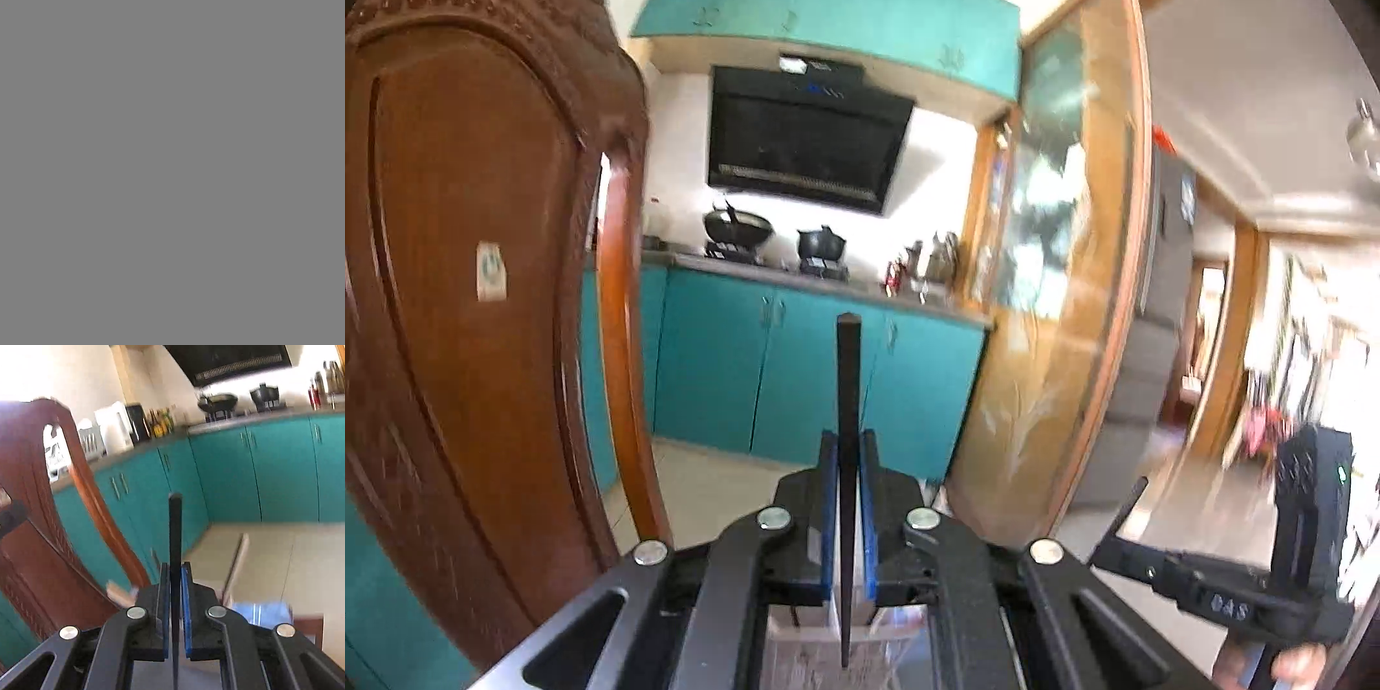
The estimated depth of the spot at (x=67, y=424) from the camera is 40.2 cm.
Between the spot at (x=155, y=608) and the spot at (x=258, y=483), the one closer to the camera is the spot at (x=155, y=608).
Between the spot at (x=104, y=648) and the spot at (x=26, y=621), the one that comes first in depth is the spot at (x=104, y=648).
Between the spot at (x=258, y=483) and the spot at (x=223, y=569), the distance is 60.4 cm.
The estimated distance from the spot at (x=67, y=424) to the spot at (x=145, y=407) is 165.0 cm.
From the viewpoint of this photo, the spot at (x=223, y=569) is 123.8 cm away.
